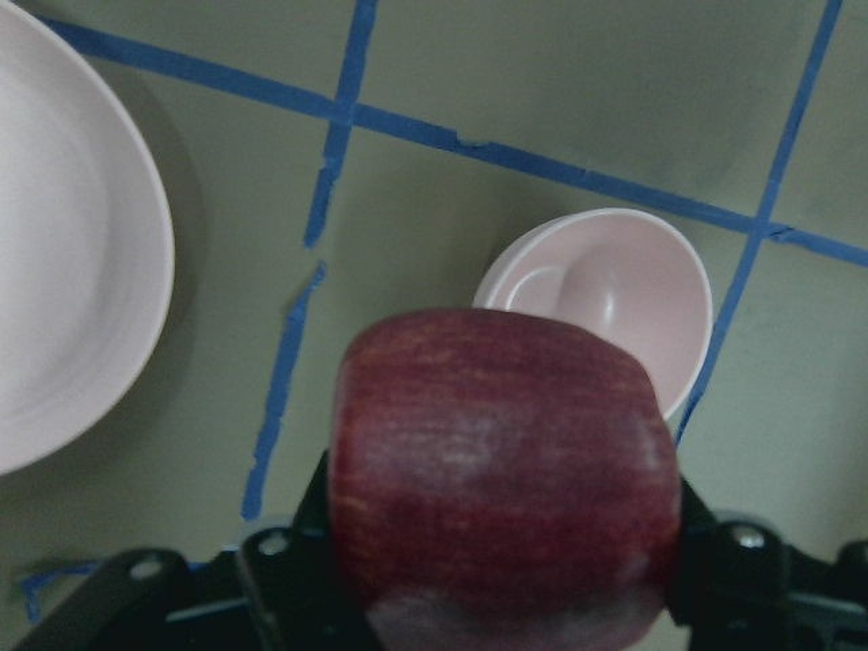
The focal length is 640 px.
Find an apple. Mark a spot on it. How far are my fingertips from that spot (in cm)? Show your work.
Where the fingertips would meet: at (490, 477), depth ~ 15.9 cm
Apple: at (505, 484), depth ~ 10.8 cm
Ahead = object depth - fingertip depth = 10.8 - 15.9 = -5.1 cm
Right of the fingertips ~ -0.1 cm
Down from the fingertips ~ -1.1 cm
Distance = sqrt(ahead**2 + right**2 + down**2) = sqrt((-5.1)**2 + (-0.1)**2 + (-1.1)**2) = 5.2 cm
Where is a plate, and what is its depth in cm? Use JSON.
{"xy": [86, 223], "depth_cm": 26.3}
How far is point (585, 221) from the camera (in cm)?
28.6
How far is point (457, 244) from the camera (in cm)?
31.6
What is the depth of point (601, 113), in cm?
32.0
